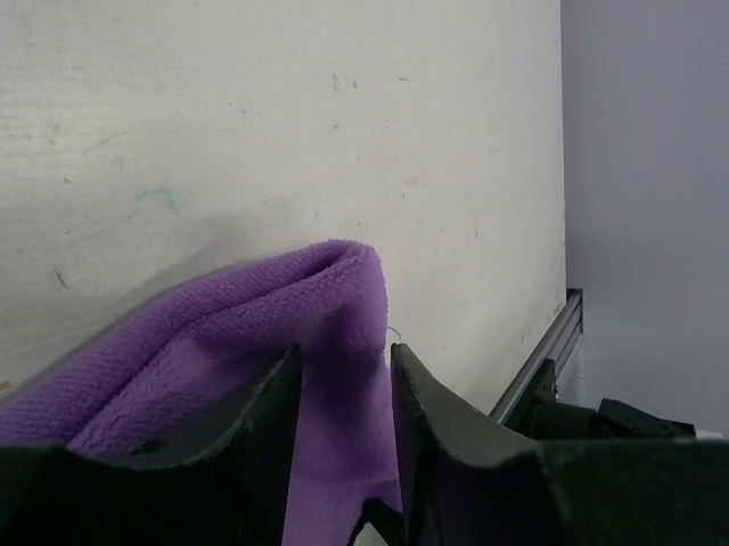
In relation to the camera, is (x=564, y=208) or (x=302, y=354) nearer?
(x=302, y=354)

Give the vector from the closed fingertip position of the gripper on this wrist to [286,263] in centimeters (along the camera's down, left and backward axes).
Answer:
(-2.9, 2.1, -0.3)

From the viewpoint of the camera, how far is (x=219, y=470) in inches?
2.54

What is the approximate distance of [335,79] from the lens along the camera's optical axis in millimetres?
206

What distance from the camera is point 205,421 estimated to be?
0.085 meters

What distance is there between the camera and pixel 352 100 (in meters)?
0.217

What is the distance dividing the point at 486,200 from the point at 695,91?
1.228ft

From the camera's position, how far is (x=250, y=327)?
0.137 m

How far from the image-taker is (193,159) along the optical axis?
0.149 m

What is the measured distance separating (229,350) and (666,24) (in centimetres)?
64.1

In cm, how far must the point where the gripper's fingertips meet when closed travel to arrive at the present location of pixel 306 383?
2.5

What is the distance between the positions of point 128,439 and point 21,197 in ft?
0.222

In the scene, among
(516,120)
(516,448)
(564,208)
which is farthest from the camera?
(564,208)

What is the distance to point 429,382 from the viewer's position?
0.107 meters

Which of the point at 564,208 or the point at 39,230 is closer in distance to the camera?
the point at 39,230

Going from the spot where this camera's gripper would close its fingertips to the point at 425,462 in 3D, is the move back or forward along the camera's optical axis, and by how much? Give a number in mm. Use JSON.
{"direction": "back", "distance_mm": 72}

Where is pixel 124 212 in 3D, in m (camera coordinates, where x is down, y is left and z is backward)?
(-0.019, 0.074, -0.132)

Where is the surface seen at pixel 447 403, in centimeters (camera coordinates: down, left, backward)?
(2.7, -1.6, -9.4)

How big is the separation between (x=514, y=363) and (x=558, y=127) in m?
0.308

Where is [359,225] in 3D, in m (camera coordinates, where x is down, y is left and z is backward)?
(-0.026, 0.006, -0.226)

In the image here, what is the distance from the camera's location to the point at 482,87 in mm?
348

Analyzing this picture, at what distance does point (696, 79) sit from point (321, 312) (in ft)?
1.993

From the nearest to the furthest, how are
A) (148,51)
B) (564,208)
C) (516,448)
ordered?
(516,448), (148,51), (564,208)

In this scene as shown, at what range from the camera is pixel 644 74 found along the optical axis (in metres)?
0.550

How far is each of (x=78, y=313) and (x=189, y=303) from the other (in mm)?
29

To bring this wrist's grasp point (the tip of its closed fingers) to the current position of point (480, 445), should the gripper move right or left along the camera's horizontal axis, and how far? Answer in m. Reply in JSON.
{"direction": "right", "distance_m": 0.025}

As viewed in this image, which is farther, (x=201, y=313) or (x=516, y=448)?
(x=201, y=313)
